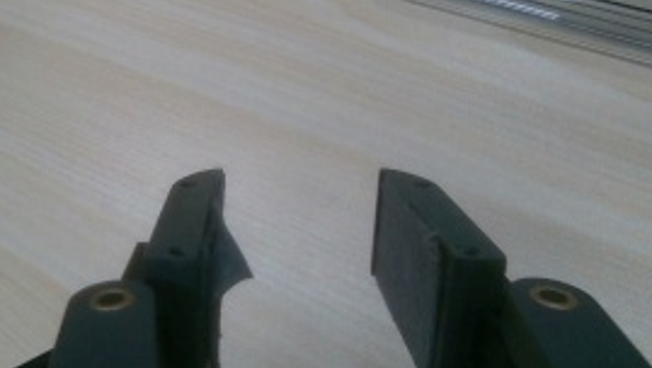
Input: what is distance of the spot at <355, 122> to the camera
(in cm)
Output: Around 17.7 cm
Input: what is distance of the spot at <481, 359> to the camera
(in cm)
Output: Around 7.9 cm
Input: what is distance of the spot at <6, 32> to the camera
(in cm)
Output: Around 21.6 cm
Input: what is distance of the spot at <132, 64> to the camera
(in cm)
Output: Around 19.9 cm
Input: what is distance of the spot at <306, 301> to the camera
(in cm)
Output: Around 15.0 cm
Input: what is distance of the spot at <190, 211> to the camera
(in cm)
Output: Around 8.5 cm
